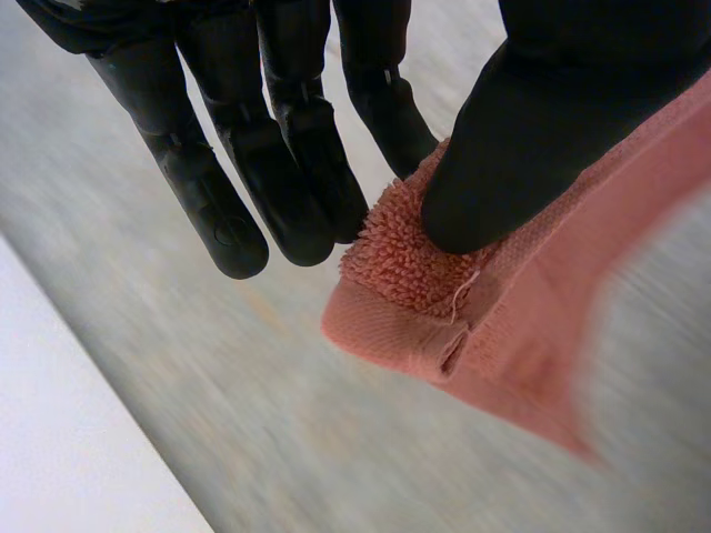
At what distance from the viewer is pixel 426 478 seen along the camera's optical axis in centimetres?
50.0

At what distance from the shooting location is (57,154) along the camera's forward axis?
69.8 cm

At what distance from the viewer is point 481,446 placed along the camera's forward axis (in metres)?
0.497

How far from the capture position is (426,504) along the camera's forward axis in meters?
0.493

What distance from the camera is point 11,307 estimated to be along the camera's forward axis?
1.884ft

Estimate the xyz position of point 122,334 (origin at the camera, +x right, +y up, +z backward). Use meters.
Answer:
(-0.329, -0.091, -0.611)

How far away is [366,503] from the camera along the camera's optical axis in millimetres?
505

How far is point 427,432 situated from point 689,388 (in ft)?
0.955

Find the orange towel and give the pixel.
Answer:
(444, 301)

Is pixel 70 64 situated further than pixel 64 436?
Yes

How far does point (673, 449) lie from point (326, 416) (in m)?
0.385

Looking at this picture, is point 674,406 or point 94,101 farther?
point 94,101

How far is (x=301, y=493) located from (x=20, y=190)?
0.643 metres

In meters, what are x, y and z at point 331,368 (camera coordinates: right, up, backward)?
(-0.031, -0.123, -0.548)

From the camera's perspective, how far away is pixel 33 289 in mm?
617

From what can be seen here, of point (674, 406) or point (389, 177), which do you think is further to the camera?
point (389, 177)

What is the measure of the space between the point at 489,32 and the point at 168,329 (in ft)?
2.027

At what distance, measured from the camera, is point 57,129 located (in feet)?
2.328
